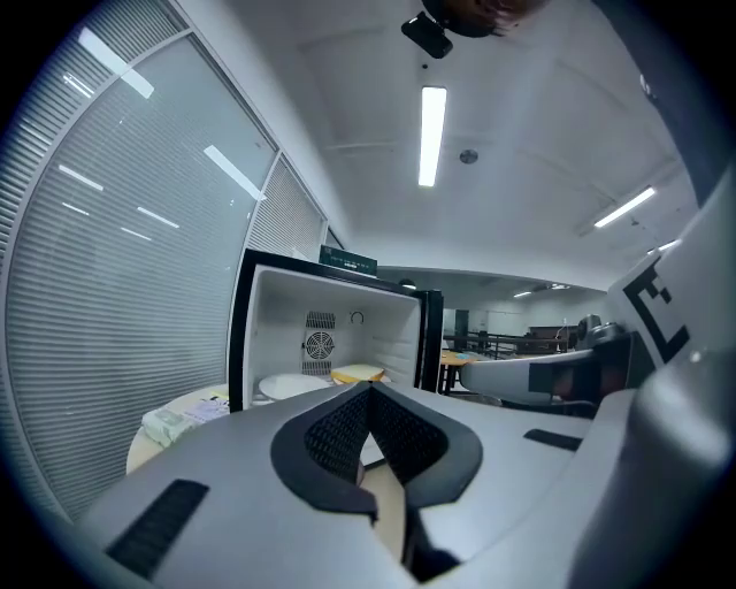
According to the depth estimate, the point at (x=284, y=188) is 129 cm from the camera.
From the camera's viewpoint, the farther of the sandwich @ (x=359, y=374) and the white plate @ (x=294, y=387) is the sandwich.
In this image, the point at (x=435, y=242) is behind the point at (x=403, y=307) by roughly 235 cm.
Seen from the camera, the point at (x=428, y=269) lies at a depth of 292 cm.
